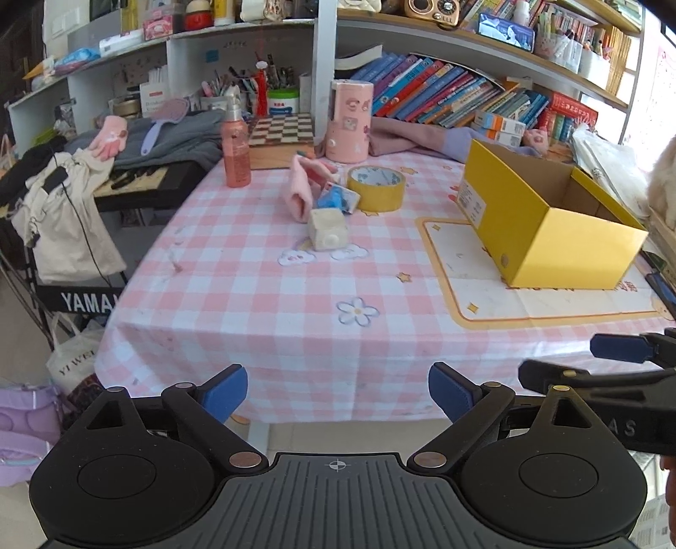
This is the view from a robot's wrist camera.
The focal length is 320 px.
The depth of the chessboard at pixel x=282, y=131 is 58.1 cm.
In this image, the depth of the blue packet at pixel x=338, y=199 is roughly 41.9 cm.
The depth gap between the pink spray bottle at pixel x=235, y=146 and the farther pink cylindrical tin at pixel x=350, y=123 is 8.8 cm.
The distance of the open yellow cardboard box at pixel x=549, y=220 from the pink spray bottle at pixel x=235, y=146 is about 44.4 cm.
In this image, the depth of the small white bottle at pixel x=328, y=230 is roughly 35.9 cm.
